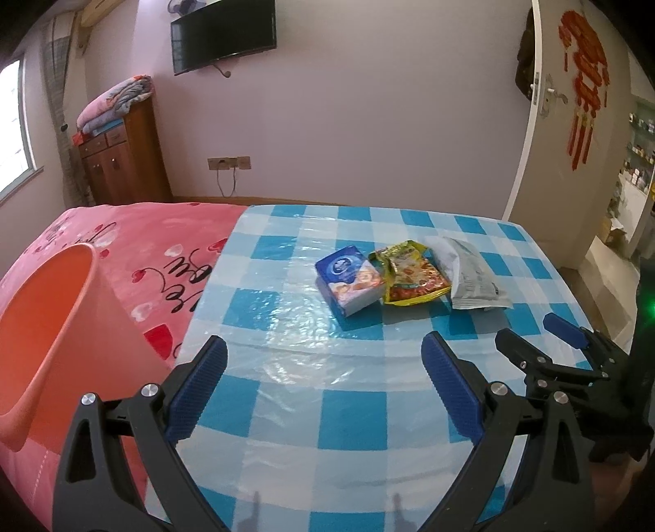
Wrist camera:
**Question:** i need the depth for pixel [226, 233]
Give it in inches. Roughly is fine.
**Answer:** Estimated at 23in.

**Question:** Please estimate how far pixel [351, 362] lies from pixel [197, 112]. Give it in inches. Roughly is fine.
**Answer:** The distance is about 70in.

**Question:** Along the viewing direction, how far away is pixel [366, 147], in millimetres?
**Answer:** Pixel [366, 147] sits about 1288mm away.

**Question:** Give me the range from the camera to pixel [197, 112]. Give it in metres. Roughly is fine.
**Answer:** That's 1.29m.

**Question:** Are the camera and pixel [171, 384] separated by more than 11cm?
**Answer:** No

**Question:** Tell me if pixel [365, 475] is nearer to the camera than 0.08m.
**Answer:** No

